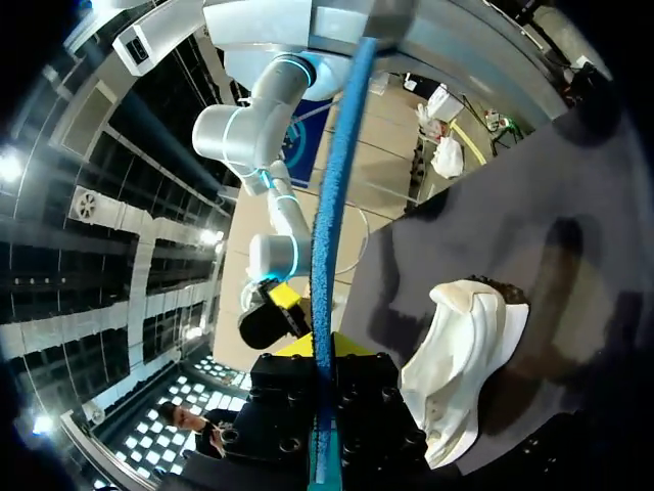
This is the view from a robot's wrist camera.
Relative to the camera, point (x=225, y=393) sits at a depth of 5.52 metres.
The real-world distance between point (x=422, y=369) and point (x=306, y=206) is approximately 2.05 metres.
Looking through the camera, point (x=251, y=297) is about 0.41 metres away.
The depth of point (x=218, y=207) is 6.38 metres.
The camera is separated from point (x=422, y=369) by 0.22 metres.
